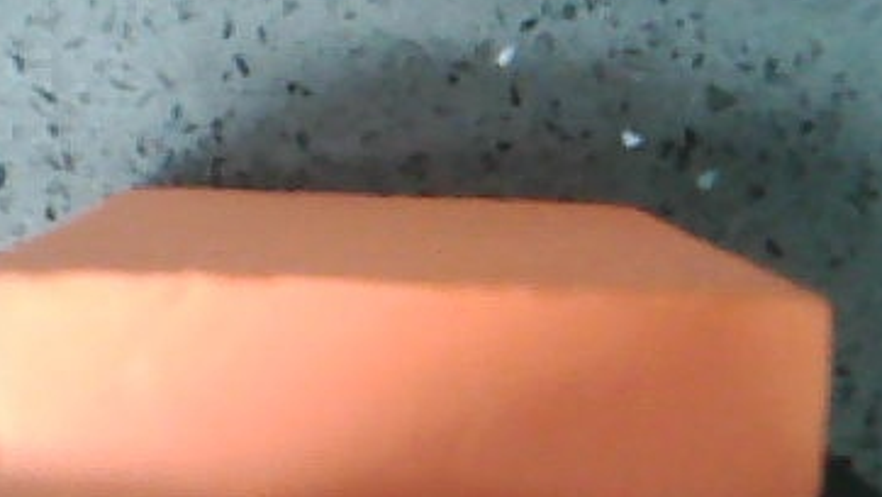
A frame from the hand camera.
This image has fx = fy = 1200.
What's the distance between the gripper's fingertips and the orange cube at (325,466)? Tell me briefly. Distance from the claw tips to the orange cube at (325,466) is estimated at 4.0 centimetres.
